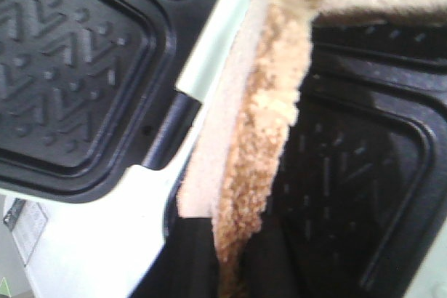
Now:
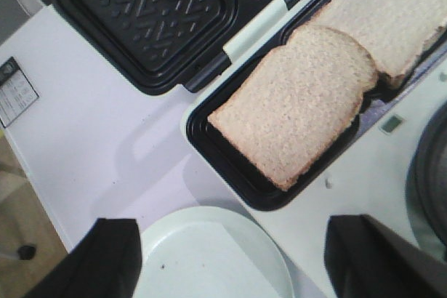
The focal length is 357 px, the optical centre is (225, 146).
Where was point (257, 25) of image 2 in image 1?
[216, 34]
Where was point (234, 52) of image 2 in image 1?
[195, 87]
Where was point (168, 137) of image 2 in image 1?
hidden
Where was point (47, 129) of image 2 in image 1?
[58, 257]
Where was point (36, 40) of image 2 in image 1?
hidden
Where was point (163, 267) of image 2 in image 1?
out of view
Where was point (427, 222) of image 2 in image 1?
out of view
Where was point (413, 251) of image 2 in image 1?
on the gripper
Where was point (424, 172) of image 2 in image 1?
out of view
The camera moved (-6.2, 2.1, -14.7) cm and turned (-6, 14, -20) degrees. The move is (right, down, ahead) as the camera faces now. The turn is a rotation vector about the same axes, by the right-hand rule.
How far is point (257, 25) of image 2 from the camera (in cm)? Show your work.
In image 1: (216, 34)
Lens distortion: small
With the camera's turn undone = (216, 34) rotated by (6, -14, 20) degrees = (175, -23)
Parallax in x = 175 − 257 = -82 px
Pixels from centre = 175 − 225 = -50 px
Depth = (focal length × move right − pixels from centre × move ahead) ÷ parallax = (357 × (-6.2) − (-50) × (-14.7)) ÷ (-82) = (-2213.4 − 735) ÷ (-82) = -2948.4 ÷ (-82) = 36.0 cm
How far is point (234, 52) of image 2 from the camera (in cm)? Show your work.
In image 1: (195, 87)
Lens distortion: small
With the camera's turn undone = (195, 87) rotated by (6, -14, 20) degrees = (134, 22)
Parallax in x = 134 − 234 = -100 px
Pixels from centre = 134 − 225 = -91 px
Depth = (focal length × move right − pixels from centre × move ahead) ÷ parallax = (357 × (-6.2) − (-91) × (-14.7)) ÷ (-100) = (-2213.4 − 1337.7) ÷ (-100) = -3551.1 ÷ (-100) = 35.5 cm
